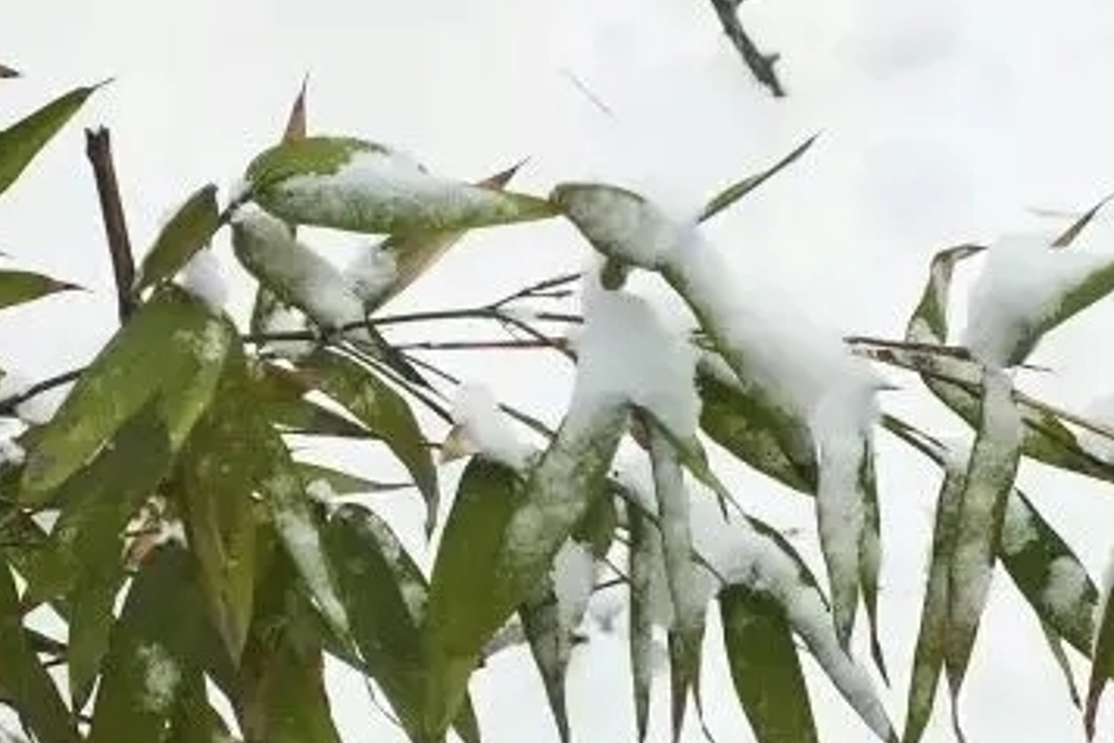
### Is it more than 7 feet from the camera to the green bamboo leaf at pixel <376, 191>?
no

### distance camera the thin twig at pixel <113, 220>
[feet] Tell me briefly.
Estimated at 3 feet.

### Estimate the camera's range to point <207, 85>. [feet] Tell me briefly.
I'd say 6 feet.

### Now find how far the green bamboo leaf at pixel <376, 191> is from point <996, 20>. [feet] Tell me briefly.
~3 feet

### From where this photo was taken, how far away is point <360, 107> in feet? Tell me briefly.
Roughly 6 feet from the viewpoint.

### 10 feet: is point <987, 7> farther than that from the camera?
no

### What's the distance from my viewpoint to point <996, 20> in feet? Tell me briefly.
Maybe 6 feet.

